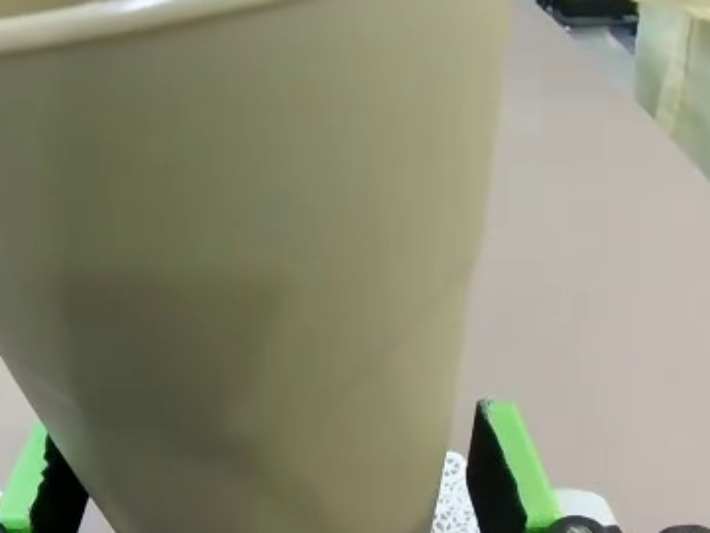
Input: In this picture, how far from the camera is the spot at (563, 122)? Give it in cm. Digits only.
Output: 36.1
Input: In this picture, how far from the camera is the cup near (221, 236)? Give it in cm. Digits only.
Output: 6.0
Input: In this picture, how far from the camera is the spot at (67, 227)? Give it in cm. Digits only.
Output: 5.9
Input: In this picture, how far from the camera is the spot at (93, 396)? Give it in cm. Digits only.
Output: 7.7
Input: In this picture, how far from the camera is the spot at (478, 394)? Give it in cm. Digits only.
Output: 22.3
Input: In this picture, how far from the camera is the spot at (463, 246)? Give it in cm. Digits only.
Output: 8.2
